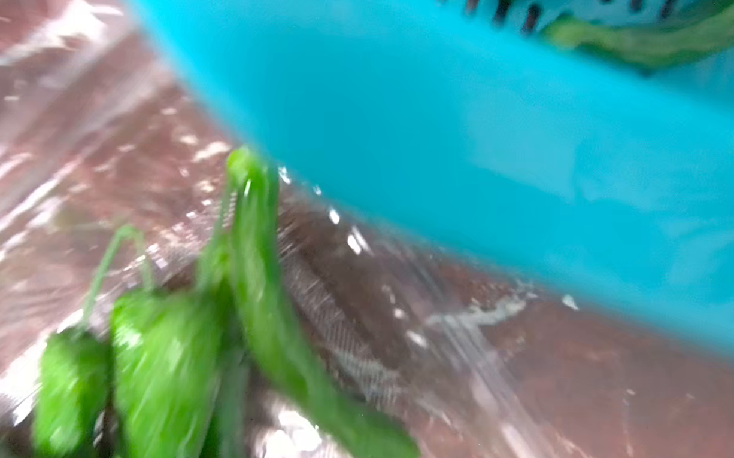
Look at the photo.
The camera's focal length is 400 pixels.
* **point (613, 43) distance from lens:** 0.130 meters
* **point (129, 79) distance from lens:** 0.117 meters
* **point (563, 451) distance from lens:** 0.149 meters
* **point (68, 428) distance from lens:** 0.095 meters
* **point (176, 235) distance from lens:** 0.121 meters
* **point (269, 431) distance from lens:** 0.130 meters
